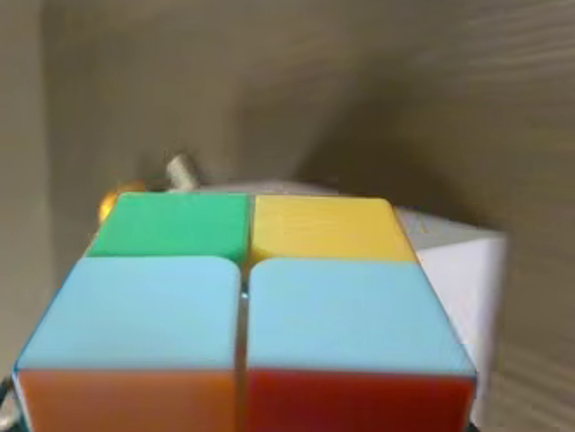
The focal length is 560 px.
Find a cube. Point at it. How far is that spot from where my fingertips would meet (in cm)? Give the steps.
Where the fingertips would meet: at (221, 416), depth ~ 9.5 cm
Cube: at (360, 367), depth ~ 6.2 cm
Forward = object depth - fingertip depth = 6.2 - 9.5 = -3.3 cm
Right of the fingertips ~ 1.5 cm
Down from the fingertips ~ -1.7 cm
Straight-line distance = sqrt(forward**2 + right**2 + down**2) = sqrt((-3.3)**2 + 1.5**2 + (-1.7)**2) = 4.0 cm
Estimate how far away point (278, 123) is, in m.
0.442
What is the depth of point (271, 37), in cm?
44.0
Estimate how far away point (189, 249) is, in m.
0.087
